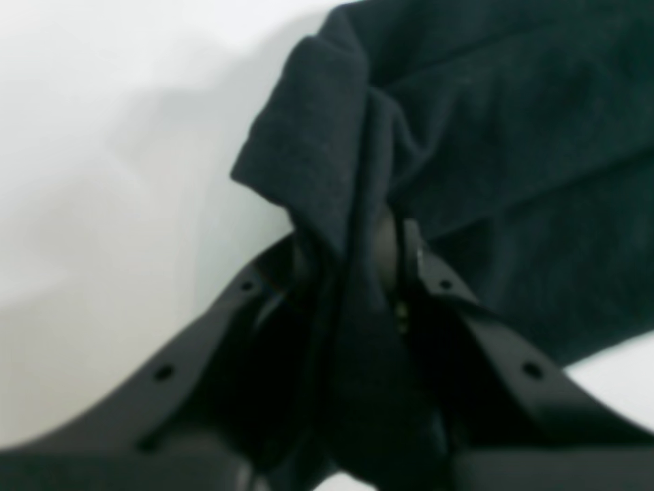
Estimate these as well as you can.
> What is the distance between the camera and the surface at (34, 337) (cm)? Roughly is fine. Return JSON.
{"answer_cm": 12}
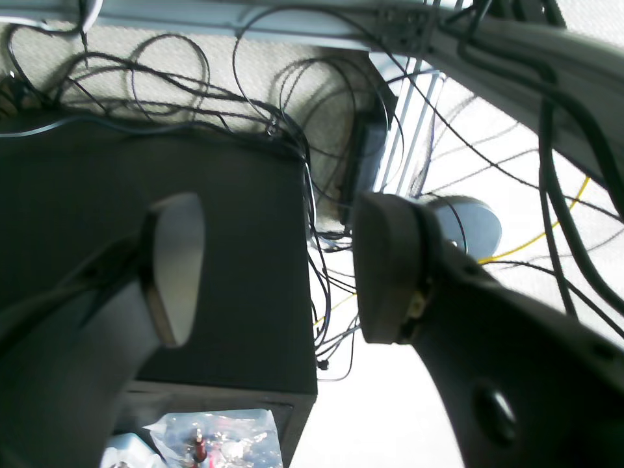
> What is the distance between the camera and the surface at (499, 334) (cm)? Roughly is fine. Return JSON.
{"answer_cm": 7}
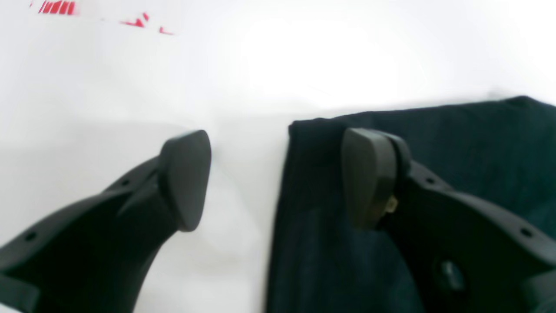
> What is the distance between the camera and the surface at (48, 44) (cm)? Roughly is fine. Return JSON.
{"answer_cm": 13}
